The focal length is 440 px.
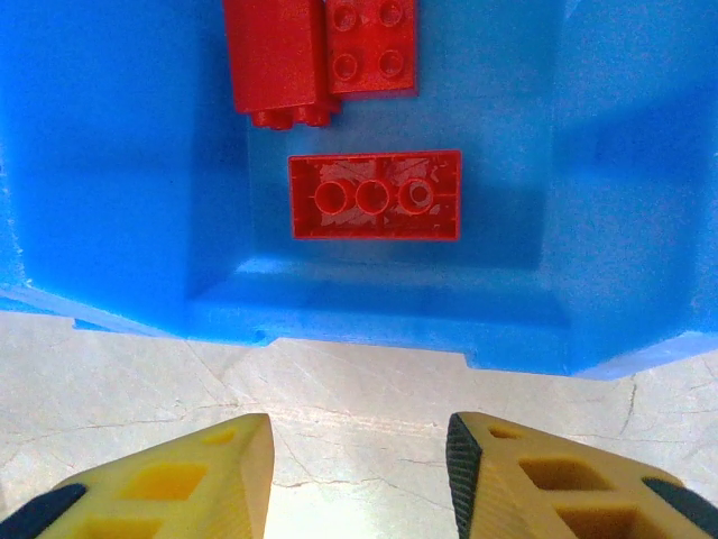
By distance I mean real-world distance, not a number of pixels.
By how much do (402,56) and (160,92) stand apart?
8.3cm

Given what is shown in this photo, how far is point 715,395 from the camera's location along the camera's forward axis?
17.5 cm

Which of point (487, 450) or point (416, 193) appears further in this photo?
point (416, 193)

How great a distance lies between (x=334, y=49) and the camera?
0.517 feet

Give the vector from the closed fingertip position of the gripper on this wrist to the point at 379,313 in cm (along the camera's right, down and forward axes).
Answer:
(0.7, -2.1, 5.2)

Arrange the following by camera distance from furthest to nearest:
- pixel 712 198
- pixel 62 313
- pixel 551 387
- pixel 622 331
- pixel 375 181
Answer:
pixel 551 387 > pixel 375 181 > pixel 62 313 > pixel 622 331 > pixel 712 198

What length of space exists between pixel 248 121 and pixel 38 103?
0.314ft

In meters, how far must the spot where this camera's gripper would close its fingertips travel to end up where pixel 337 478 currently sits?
0.152

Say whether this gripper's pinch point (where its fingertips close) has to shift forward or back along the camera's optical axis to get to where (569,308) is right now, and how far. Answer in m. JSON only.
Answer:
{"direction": "forward", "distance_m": 0.044}

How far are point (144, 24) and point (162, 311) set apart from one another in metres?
0.091

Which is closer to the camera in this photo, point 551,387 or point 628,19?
point 628,19

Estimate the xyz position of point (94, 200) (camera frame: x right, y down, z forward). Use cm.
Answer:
(-7.0, -1.9, 11.9)

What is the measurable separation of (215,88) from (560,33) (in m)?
0.130

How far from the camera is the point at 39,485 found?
0.925ft

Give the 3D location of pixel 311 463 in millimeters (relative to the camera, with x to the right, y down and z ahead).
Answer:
(-22, 100, 228)

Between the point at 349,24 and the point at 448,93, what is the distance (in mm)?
45

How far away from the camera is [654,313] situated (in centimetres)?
7.9

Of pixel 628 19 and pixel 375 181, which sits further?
pixel 375 181

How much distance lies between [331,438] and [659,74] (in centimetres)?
19.7

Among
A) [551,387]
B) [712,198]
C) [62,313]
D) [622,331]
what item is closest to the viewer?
[712,198]

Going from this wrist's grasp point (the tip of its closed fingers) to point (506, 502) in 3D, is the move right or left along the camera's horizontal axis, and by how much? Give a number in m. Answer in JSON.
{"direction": "right", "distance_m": 0.020}

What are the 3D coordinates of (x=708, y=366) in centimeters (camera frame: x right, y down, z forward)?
(14.1, 3.8, 17.3)

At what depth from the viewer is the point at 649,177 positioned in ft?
0.277

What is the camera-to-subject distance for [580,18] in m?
0.141

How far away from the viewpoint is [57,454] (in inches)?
10.69

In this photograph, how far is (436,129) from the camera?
6.87 inches

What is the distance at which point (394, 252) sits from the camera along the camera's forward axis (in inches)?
7.46
